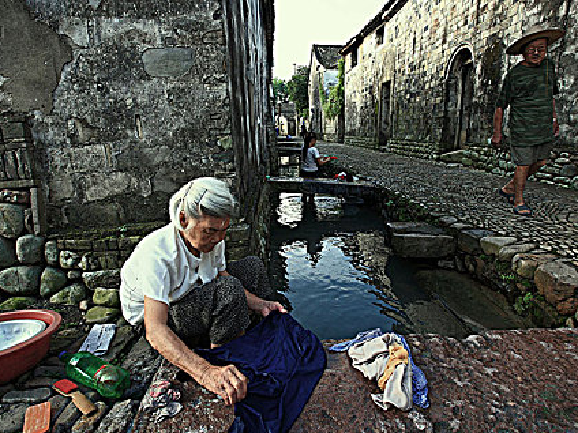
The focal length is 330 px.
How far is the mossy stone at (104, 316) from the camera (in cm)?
297.1
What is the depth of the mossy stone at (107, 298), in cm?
311.1
